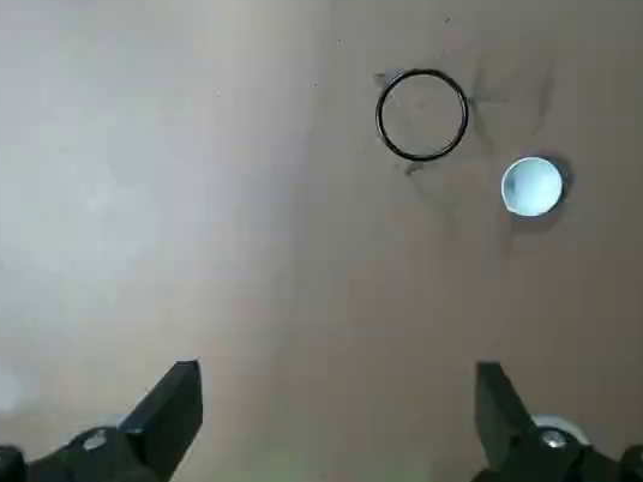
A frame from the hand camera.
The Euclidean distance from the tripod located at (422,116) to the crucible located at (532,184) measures 14.7 cm.
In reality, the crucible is 6.7 cm wide.
